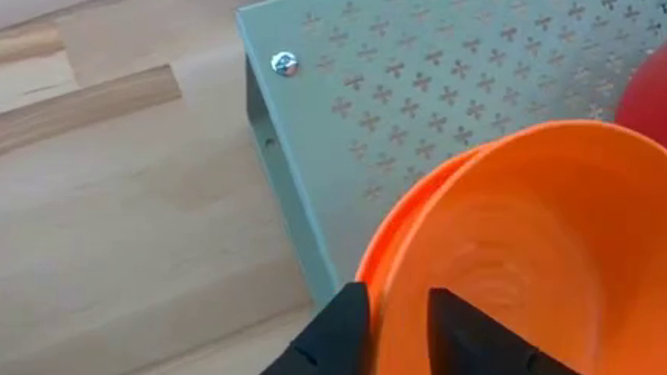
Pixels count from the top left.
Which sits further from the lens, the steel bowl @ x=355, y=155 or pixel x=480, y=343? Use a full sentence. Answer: I can't answer that: there isn't a steel bowl in the photo.
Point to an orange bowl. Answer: x=572, y=293
